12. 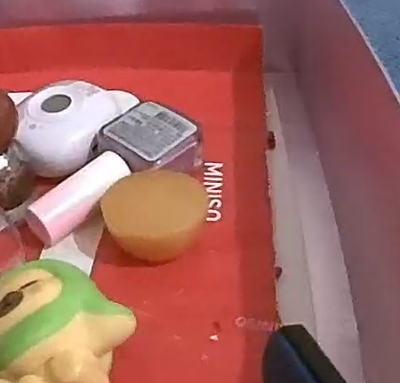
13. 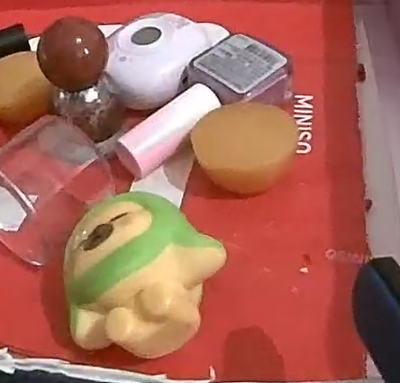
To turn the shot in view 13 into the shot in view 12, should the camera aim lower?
no
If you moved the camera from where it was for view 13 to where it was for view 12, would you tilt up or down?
up
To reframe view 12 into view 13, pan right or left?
left
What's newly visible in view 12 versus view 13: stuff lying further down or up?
up
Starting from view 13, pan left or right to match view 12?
right
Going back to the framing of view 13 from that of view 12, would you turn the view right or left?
left
